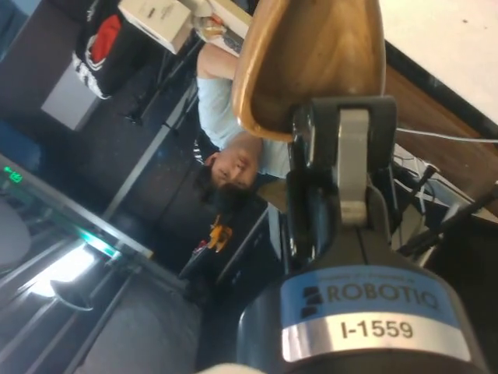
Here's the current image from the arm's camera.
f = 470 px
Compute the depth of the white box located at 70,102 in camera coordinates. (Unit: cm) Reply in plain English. Estimated at 473.4 centimetres.
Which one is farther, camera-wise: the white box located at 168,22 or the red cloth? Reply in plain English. My answer is the red cloth.
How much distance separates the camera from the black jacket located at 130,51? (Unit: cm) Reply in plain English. The depth is 240.2 centimetres.
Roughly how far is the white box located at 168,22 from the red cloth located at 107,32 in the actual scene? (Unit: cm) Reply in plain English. Just about 147.8 centimetres.
